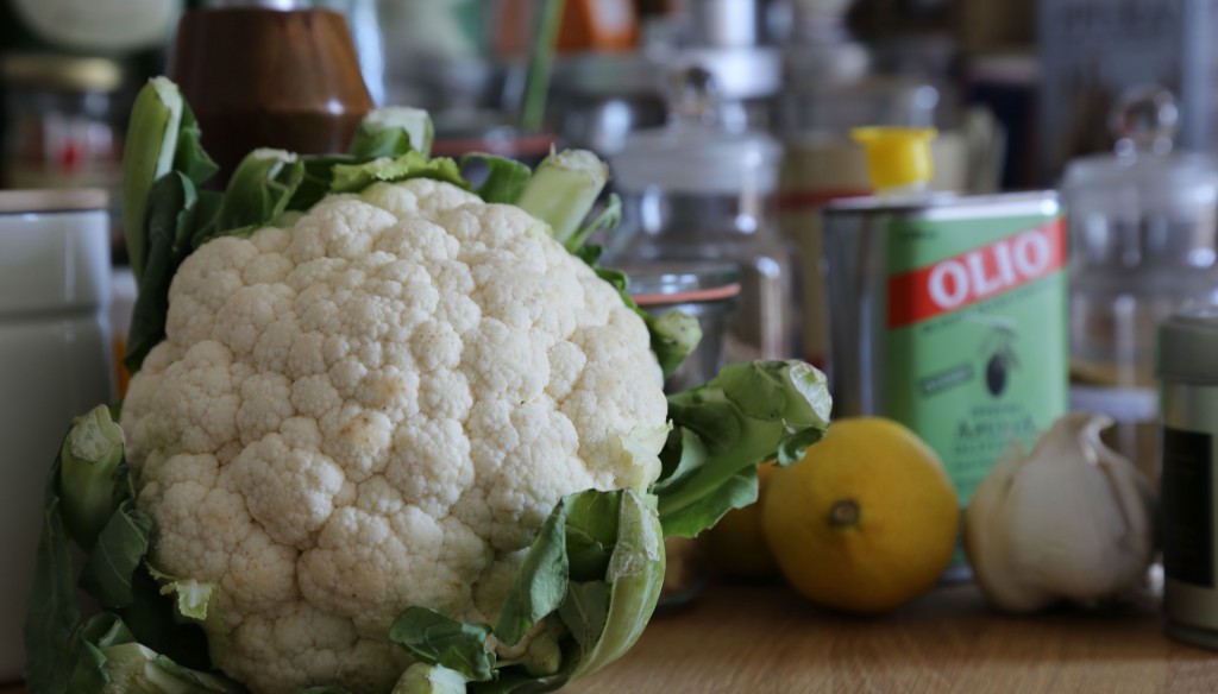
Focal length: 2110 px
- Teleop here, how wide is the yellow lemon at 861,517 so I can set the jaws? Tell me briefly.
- The yellow lemon at 861,517: about 6.8 cm.
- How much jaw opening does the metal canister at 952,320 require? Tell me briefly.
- Looks like 9.8 cm.
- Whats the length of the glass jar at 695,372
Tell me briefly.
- Roughly 13.1 cm.
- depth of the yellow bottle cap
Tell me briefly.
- 85.9 cm from the camera.
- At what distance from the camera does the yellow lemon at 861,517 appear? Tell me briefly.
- About 78.3 cm from the camera.
